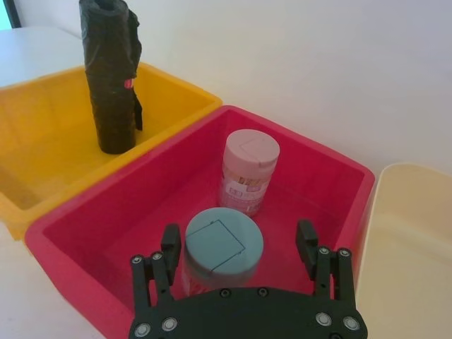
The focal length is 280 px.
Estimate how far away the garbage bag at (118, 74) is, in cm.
26.9
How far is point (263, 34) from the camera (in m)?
0.35
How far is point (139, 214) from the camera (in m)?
0.26
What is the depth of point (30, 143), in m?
0.32
